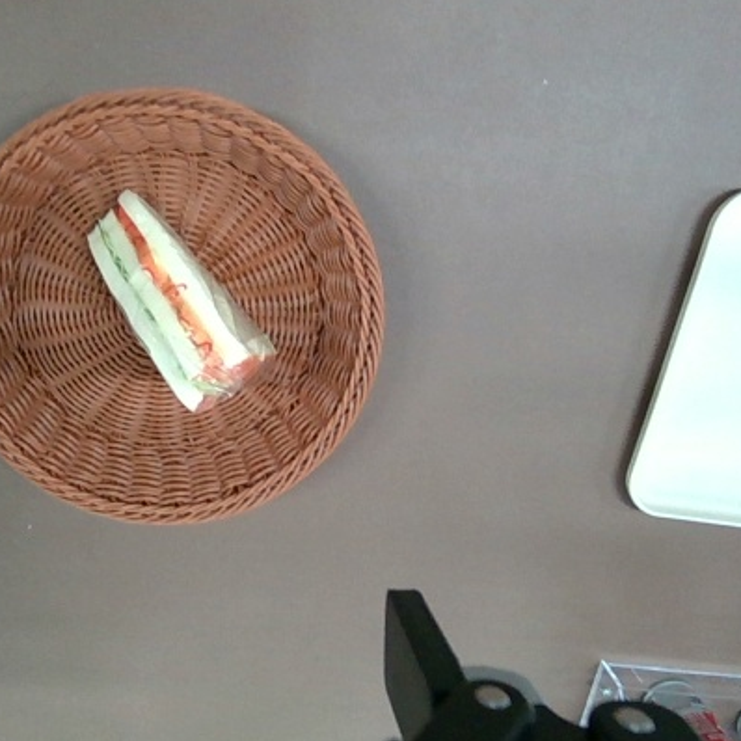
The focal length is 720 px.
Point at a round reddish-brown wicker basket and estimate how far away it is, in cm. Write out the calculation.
Pixel: (13, 388)
Opposite edges: (157, 92), (157, 522)
Apparent span = 522 - 92 = 430 px
Real span ≈ 29.0 cm
Distance from the camera = focal length × real span / apparent span = 720 × 29.0 / 430 = 48.6 cm
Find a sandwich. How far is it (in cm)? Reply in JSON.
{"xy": [177, 302], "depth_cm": 42.9}
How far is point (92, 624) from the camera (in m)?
0.600
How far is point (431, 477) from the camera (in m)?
0.580
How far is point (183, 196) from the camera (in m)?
0.496
